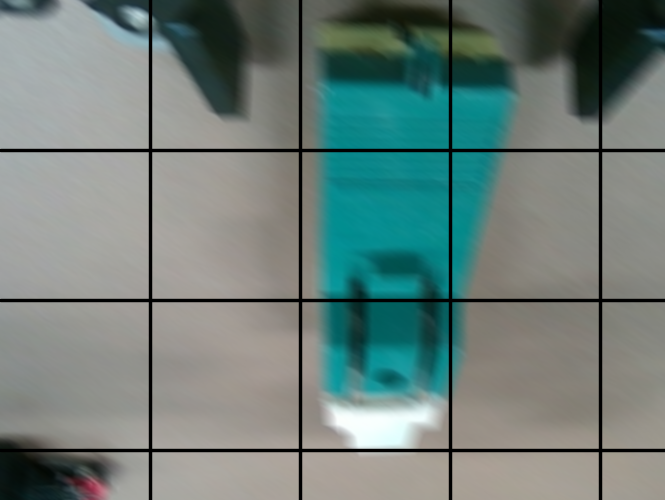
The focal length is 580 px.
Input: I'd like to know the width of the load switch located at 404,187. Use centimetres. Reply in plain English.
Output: That'd be about 4.2 centimetres.
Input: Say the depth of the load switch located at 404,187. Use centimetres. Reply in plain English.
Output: I'd estimate 14.2 centimetres.
